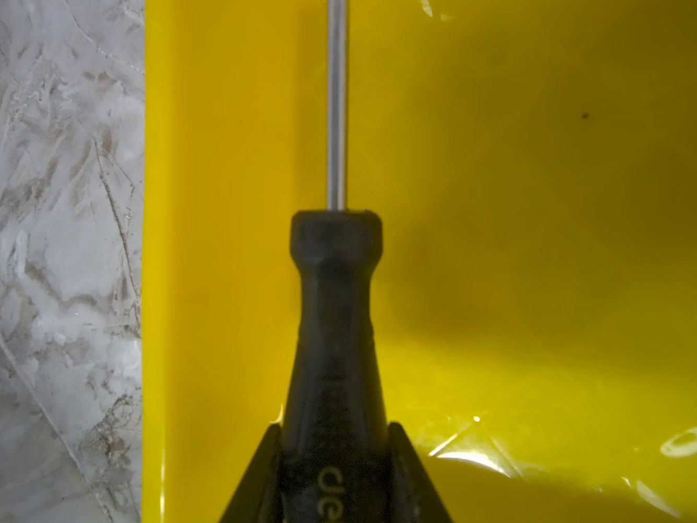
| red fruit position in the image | No red fruit visible. |
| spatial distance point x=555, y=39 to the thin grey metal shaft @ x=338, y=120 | 9.0 cm. |
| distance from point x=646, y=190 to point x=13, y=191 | 33.9 cm. |
